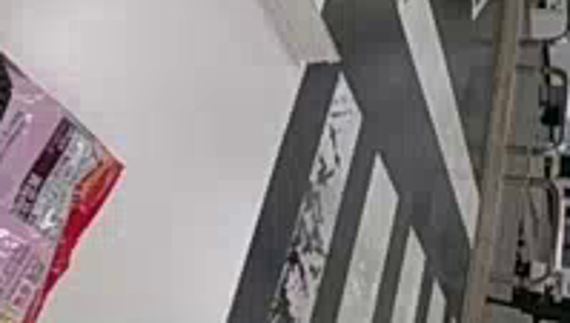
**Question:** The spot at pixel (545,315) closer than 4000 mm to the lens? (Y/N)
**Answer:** N

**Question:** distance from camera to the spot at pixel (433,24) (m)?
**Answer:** The depth is 4.514 m.

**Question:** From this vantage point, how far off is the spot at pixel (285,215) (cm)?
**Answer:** Looks like 247.3 cm.

